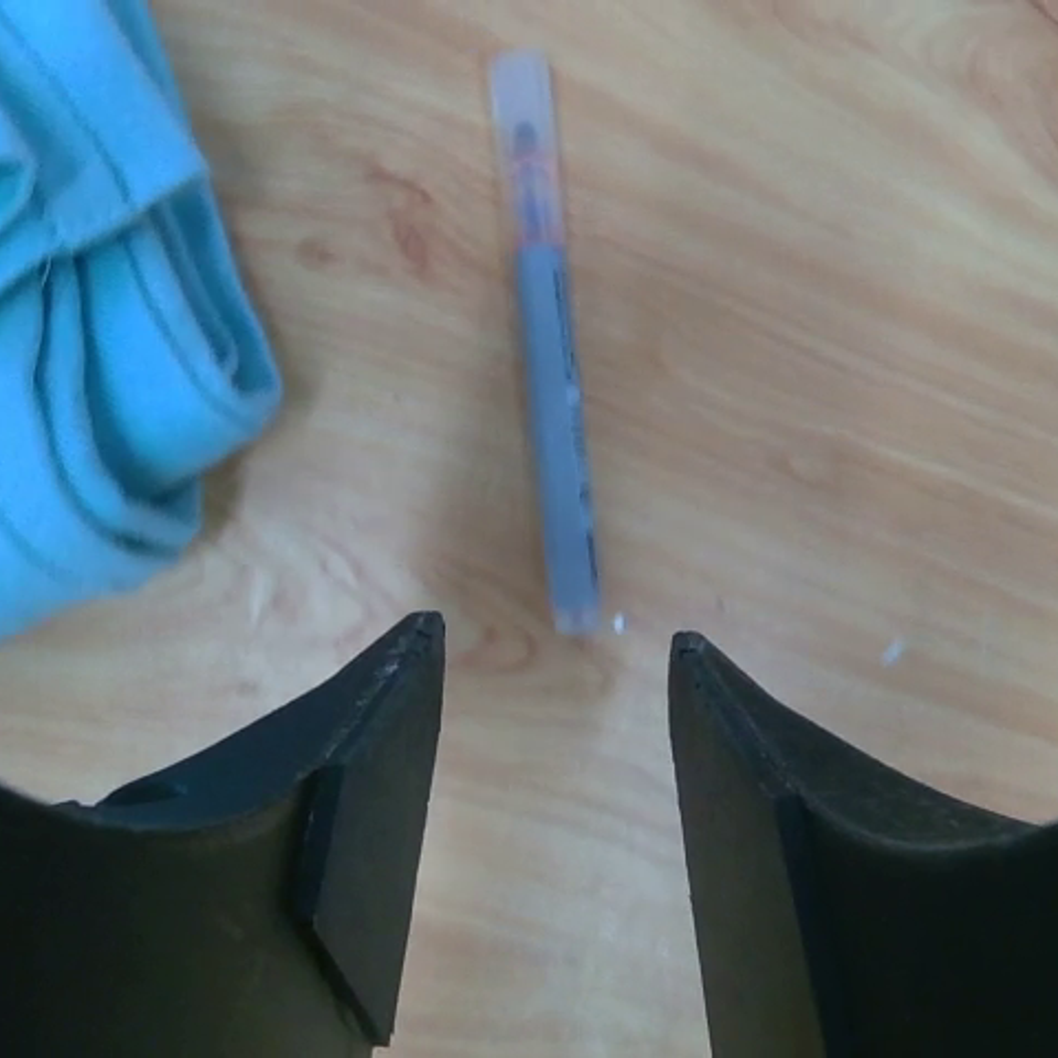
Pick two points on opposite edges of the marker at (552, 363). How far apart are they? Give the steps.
Real span ≈ 12.6 cm
Edge pixels: (517, 54), (584, 634)
Apparent span = √((584 - 517)² + (634 - 54)²) = 584 px
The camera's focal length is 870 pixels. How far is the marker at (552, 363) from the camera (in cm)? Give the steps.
Depth = focal length · real span / apparent span = 870 · 12.6 / 584 = 18.8 cm
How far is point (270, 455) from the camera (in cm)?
18.5
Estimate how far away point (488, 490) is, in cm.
18.9
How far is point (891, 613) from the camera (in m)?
0.20
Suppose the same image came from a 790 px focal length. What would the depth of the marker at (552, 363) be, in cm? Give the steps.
Depth = focal length · real span / apparent span = 790 · 12.6 / 584 = 17.0 cm
